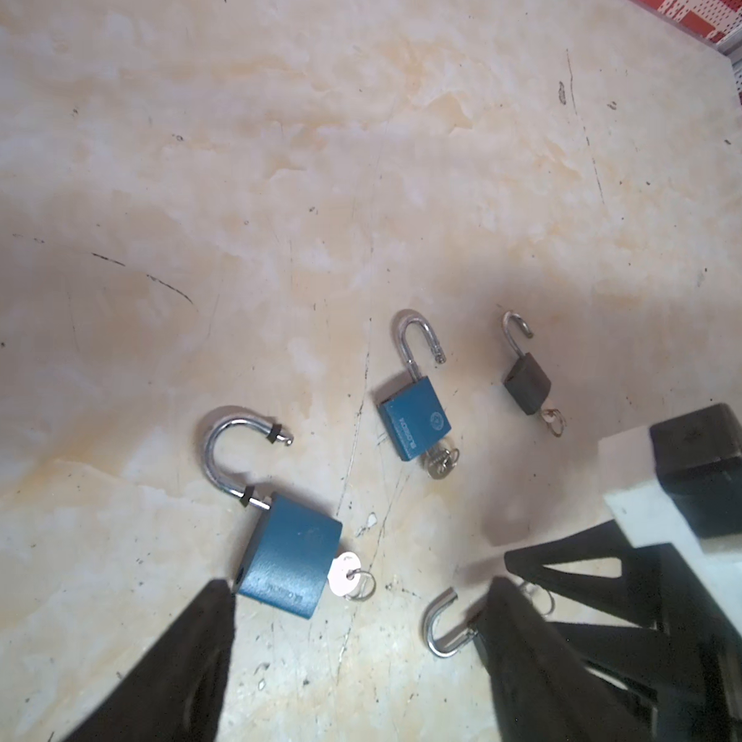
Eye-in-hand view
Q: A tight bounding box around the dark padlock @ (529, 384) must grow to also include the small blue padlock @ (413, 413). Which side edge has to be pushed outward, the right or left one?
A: Left
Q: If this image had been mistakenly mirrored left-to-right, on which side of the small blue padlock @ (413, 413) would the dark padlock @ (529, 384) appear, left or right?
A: Left
